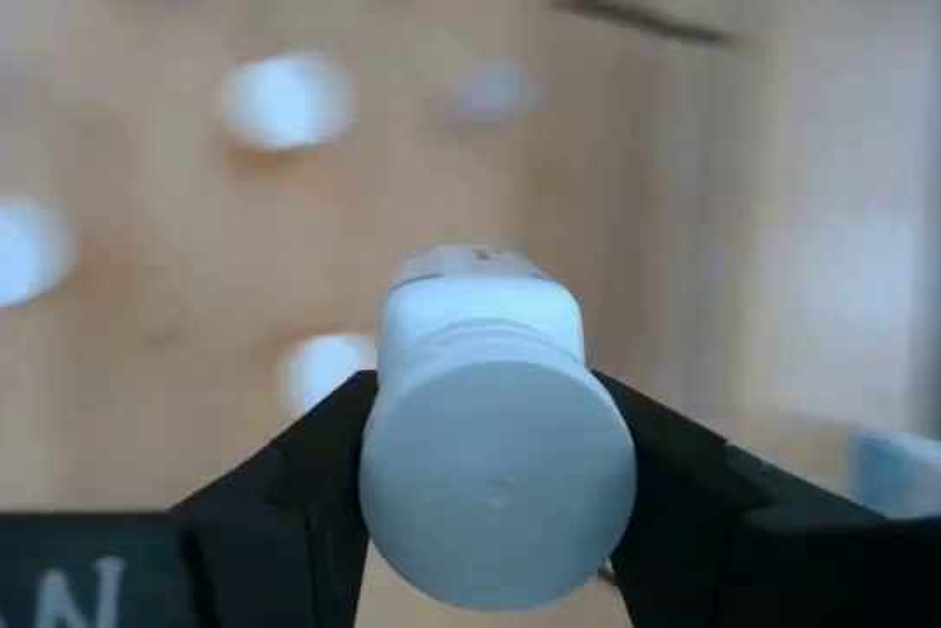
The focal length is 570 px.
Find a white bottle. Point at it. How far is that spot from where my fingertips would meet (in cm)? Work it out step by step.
Where the fingertips would meet: pixel (469, 414), depth: about 10.9 cm
White bottle: pixel (497, 443), depth: about 7.5 cm
Ahead = object depth - fingertip depth = 7.5 - 10.9 = -3.4 cm
Right of the fingertips: about 0.1 cm
Down from the fingertips: about -0.2 cm
Distance = sqrt(ahead^2 + right^2 + down^2) = sqrt((-3.4)^2 + 0.1^2 + (-0.2)^2) = 3.4 cm
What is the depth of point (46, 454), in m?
0.304
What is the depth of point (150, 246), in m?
0.321
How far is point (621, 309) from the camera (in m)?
0.476
